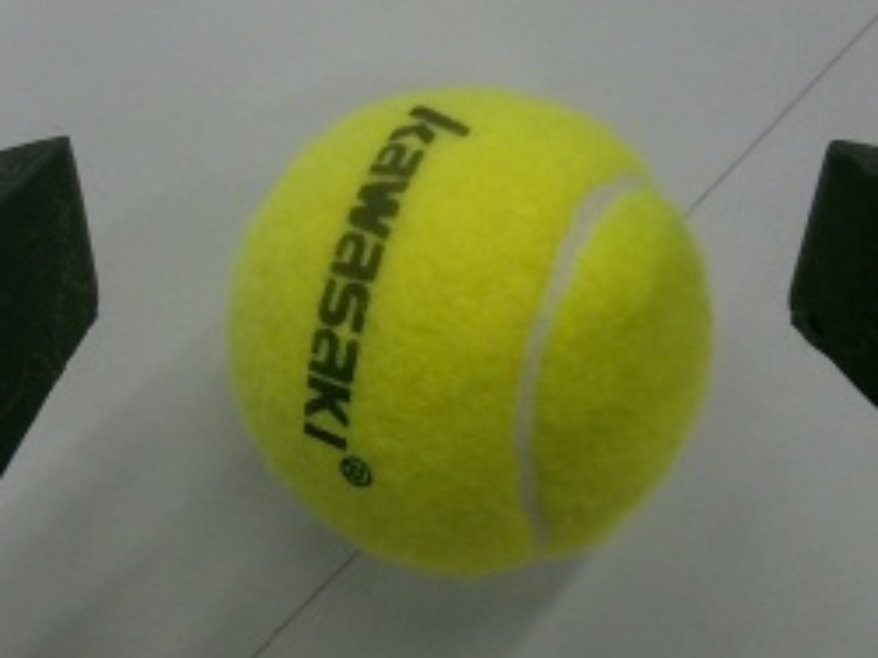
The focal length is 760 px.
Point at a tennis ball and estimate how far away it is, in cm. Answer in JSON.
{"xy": [470, 299], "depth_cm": 7.9}
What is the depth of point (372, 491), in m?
0.09
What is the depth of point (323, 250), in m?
0.09
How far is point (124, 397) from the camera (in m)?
0.13
